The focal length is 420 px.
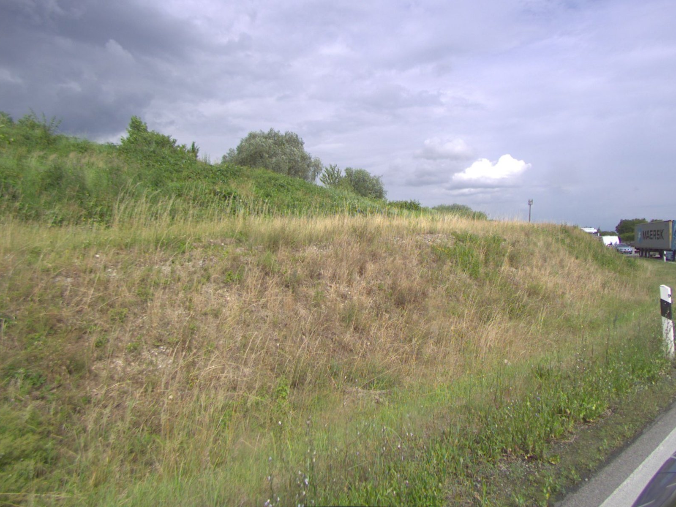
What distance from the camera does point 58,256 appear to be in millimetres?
5818

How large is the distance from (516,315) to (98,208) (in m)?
11.1

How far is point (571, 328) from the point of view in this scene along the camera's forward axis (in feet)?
30.4

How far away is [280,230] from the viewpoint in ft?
27.5

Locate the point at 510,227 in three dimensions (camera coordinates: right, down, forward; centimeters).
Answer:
(743, -107, 1787)

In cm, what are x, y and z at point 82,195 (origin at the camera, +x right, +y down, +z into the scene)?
(-724, -159, 1204)

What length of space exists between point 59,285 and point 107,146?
665 inches

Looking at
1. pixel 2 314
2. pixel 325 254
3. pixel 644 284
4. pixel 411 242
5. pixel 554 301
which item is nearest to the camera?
pixel 2 314

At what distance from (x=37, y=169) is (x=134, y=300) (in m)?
9.76

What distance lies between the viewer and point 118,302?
549cm

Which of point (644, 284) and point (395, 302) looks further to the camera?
point (644, 284)

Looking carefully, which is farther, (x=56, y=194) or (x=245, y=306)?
(x=56, y=194)

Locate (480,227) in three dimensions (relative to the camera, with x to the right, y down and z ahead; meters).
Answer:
(5.11, -0.89, 14.89)

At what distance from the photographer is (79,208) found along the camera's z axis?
35.1 ft

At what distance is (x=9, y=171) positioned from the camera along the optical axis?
38.0ft

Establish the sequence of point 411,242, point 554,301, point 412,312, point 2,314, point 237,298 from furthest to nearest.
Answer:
point 554,301, point 411,242, point 412,312, point 237,298, point 2,314

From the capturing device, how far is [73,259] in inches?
231

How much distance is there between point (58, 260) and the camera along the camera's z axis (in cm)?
575

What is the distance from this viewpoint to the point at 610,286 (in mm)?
15362

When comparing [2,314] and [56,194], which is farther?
[56,194]

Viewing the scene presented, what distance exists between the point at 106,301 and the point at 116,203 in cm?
832

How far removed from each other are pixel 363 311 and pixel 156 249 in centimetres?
360

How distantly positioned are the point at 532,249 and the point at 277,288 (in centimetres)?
1149
